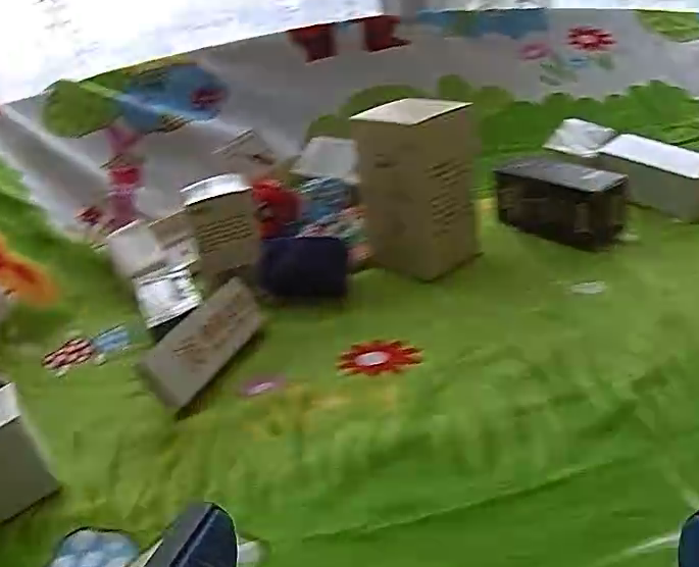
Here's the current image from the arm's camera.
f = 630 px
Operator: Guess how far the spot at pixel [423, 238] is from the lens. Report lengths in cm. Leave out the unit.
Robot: 35.9
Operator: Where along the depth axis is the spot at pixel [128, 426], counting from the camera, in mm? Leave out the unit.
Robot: 296
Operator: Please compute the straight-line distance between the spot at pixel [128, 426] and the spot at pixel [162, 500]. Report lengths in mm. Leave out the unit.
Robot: 59
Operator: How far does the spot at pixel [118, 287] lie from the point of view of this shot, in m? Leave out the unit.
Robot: 0.429
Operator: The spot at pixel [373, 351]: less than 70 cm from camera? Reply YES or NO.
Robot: YES
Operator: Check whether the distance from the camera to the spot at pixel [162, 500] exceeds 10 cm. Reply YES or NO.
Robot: YES
